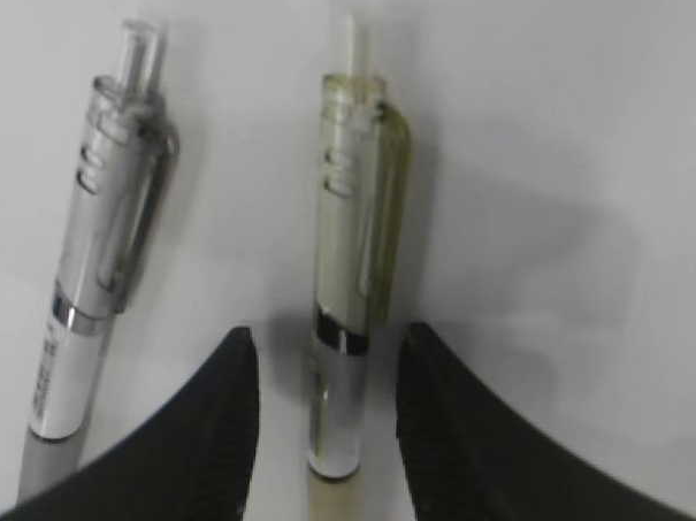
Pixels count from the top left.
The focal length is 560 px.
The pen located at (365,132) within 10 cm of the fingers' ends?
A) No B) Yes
B
